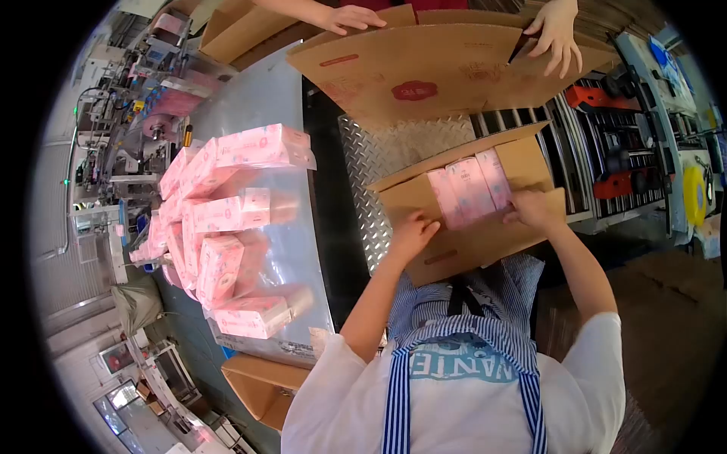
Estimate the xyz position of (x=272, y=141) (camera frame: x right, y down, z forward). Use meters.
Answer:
(-0.246, -0.206, 0.437)

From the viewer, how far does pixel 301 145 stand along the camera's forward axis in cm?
52.6

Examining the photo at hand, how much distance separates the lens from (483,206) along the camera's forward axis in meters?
0.528

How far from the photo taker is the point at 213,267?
55.4cm

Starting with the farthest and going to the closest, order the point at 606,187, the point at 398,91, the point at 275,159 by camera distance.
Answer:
the point at 606,187
the point at 398,91
the point at 275,159

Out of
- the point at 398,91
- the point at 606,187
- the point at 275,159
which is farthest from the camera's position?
the point at 606,187

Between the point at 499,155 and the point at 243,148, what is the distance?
619mm

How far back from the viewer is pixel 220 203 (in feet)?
1.654

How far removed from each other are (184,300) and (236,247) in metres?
2.072

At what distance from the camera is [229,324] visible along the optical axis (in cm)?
57.5

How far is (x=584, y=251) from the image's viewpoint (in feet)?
0.982

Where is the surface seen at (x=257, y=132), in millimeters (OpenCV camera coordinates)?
(-296, -241, 443)

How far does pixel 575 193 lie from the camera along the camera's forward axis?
0.733 meters

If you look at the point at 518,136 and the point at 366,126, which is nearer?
the point at 518,136

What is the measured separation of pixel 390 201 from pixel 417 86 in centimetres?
30.8

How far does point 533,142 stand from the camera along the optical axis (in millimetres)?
462

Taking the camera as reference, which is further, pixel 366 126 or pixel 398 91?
pixel 366 126

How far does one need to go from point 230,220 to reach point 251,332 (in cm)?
32.3

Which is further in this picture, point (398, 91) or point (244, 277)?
point (244, 277)

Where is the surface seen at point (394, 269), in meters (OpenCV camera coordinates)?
(0.016, 0.061, 0.417)

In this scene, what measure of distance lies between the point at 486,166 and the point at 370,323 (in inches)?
17.28

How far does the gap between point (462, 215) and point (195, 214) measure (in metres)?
0.773

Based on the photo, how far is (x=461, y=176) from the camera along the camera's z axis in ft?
1.755
